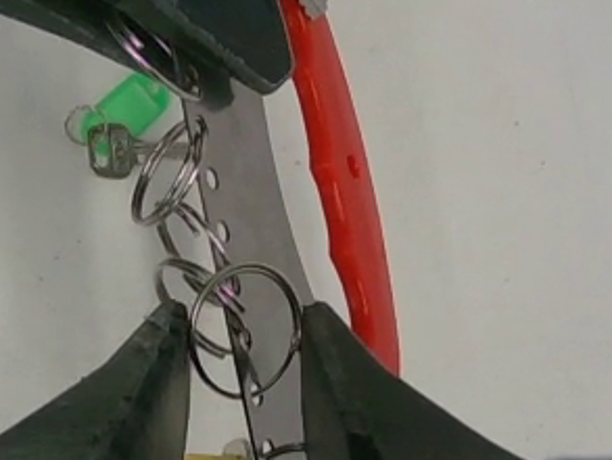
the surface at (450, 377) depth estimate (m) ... 0.41
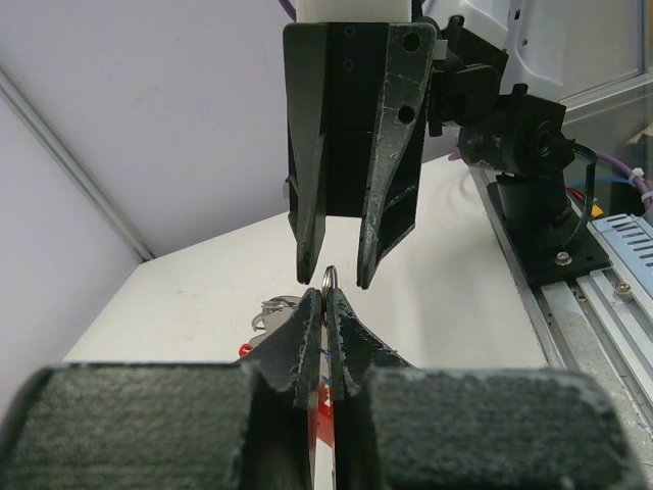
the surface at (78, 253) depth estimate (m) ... 0.78
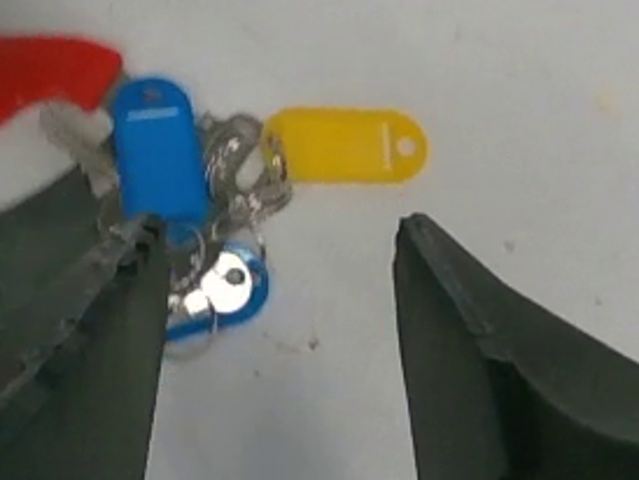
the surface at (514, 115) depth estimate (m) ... 0.27
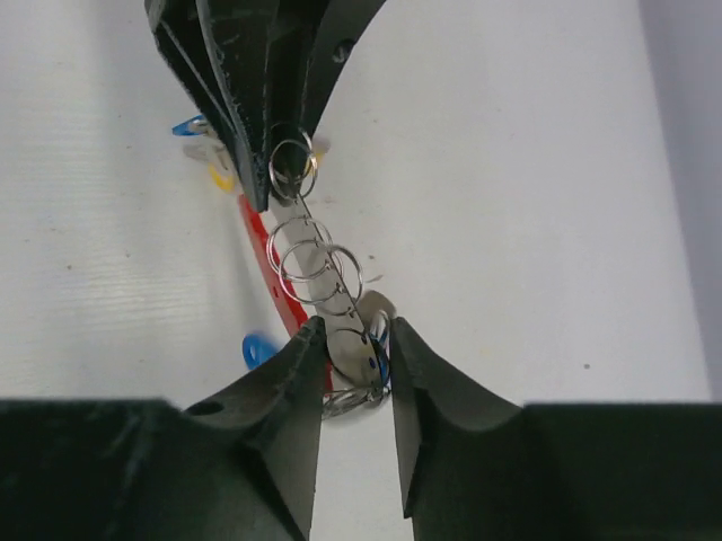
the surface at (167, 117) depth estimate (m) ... 0.27
